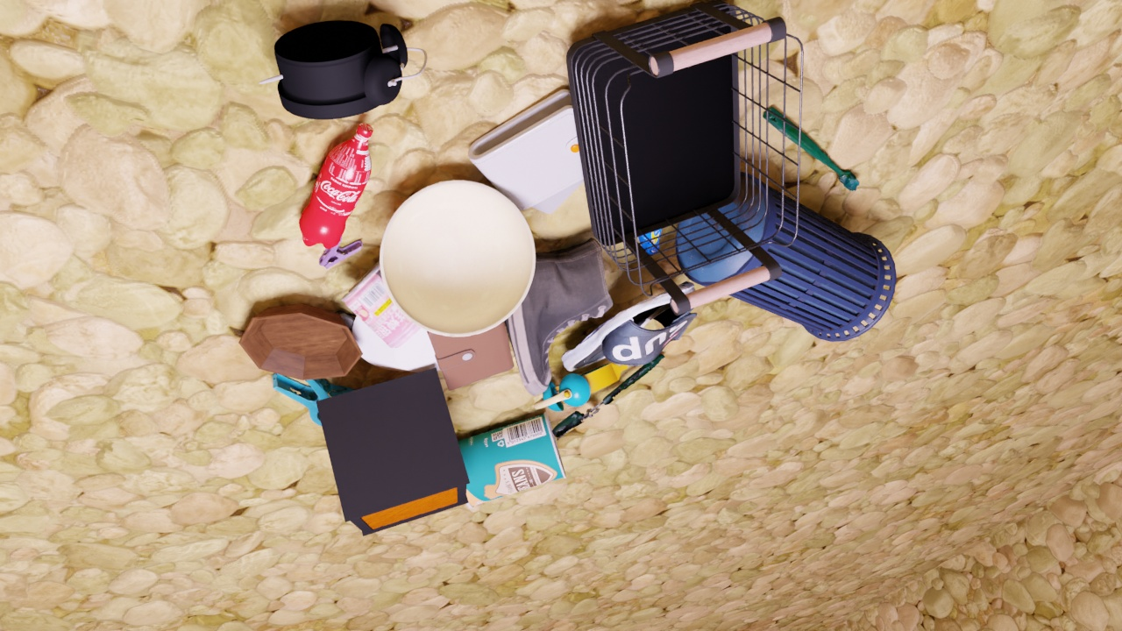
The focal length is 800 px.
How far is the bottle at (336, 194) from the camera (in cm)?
74.0
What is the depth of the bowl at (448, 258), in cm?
80.5
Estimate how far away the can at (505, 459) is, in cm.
116.4
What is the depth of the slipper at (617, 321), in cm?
95.7
